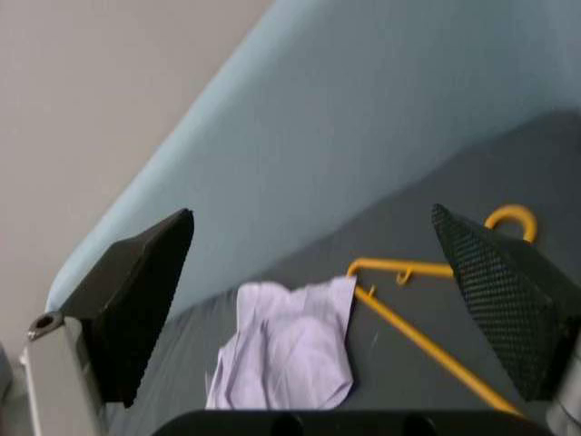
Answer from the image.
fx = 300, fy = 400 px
The estimated depth of the spot at pixel x=460, y=202 from the camera is 47.6 cm.
